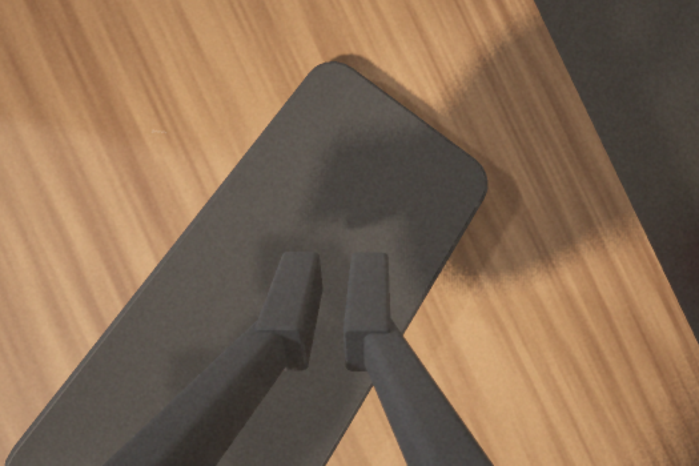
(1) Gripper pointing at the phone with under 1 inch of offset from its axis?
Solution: no
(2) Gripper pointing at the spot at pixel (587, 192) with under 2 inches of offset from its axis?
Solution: no
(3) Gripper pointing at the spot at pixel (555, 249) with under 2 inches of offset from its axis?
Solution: no
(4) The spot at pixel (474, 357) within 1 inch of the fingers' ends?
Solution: no
